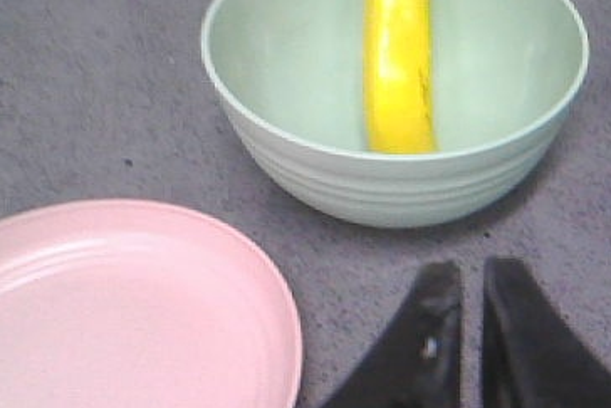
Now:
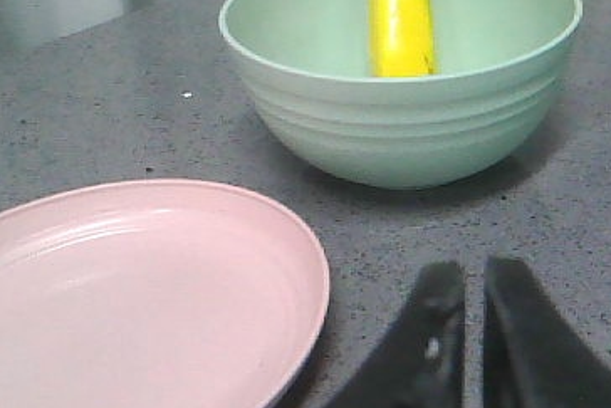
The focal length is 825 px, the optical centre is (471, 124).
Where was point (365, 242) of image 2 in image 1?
[342, 281]
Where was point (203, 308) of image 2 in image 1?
[176, 357]
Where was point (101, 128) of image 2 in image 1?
[80, 98]
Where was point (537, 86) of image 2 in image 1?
[533, 157]
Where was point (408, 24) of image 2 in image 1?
[407, 38]
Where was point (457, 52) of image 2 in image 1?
[456, 53]
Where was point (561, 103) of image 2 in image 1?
hidden
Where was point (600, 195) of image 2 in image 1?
[584, 241]
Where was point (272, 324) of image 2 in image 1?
[243, 387]
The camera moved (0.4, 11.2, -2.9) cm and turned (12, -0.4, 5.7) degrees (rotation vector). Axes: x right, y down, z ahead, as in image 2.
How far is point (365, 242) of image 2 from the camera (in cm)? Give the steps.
Match in image 1: (342, 281)
Lens distortion: small
Without the rotation = (342, 281) rotated by (-12, 0.4, -5.7) degrees = (366, 483)
Shift in y = 483 - 242 = 241 px
Pixels from centre = 483 - 124 = 359 px
Depth = (focal length * move down - pixels from centre * move ahead) / shift = (825 * 11.2 - 359 * (-2.9)) / 241 = (9240 - (-1041.1)) / 241 = 10281.1 / 241 = 42.7 cm
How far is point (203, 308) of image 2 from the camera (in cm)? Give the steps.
Match in image 1: (176, 357)
Lens distortion: small
Without the rotation = (176, 357) rotated by (-12, 0.4, -5.7) degrees = (192, 589)
Shift in y = 589 - 308 = 281 px
Pixels from centre = 589 - 124 = 465 px
Depth = (focal length * move down - pixels from centre * move ahead) / shift = (825 * 11.2 - 465 * (-2.9)) / 281 = (9240 - (-1348.5)) / 281 = 10588.5 / 281 = 37.7 cm
